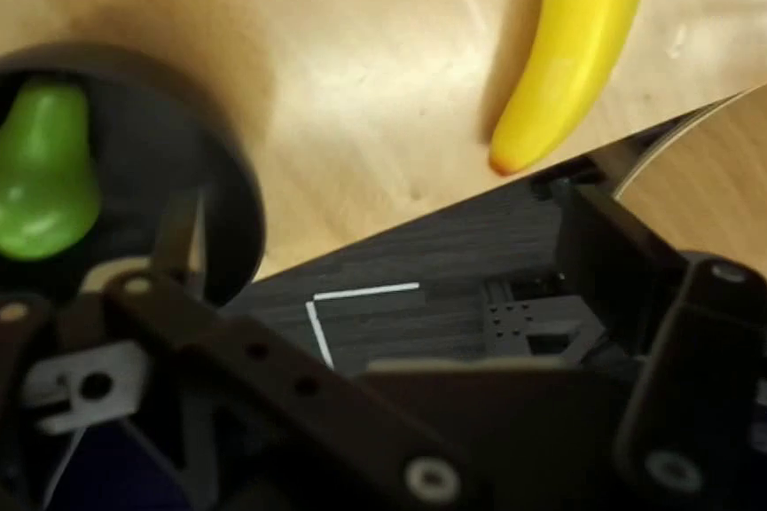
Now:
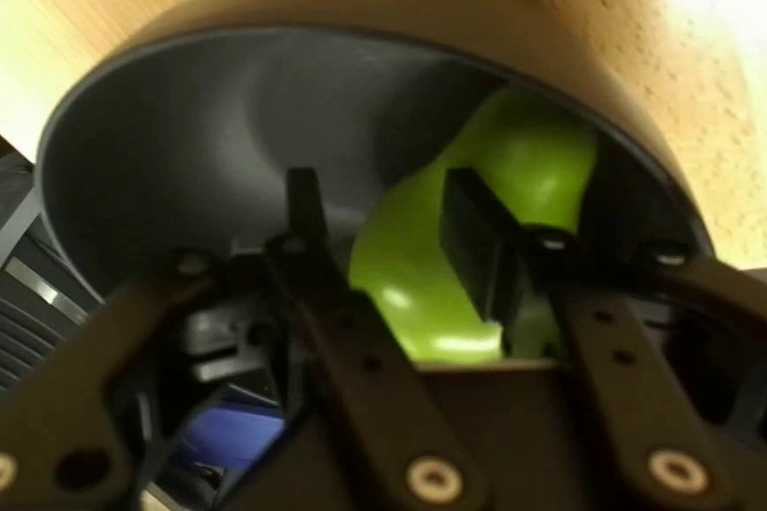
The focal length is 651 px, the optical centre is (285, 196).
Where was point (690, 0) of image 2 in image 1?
[303, 89]
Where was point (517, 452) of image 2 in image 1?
on the gripper
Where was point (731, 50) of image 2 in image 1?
[329, 110]
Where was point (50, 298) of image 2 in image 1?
out of view
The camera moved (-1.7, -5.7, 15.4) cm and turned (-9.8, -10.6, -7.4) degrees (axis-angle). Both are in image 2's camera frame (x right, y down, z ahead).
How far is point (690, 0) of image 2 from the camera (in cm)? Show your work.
In image 1: (303, 89)
Lens distortion: small
With the camera's turn undone = (303, 89) rotated by (9.8, 10.6, 7.4) degrees = (451, -23)
Shift in x = 451 − 690 = -239 px
Pixels from centre = 451 − 285 = 166 px
Depth = (focal length × move right − pixels from centre × move ahead) / shift = (651 × (-1.7) − 166 × 15.4) / (-239) = (-1106.7 − 2556.4) / (-239) = -3663.1 / (-239) = 15.3 cm
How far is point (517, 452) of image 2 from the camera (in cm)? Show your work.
In image 1: it moves with the camera, so can't triangulate
Estimated depth ≈ 8.0 cm
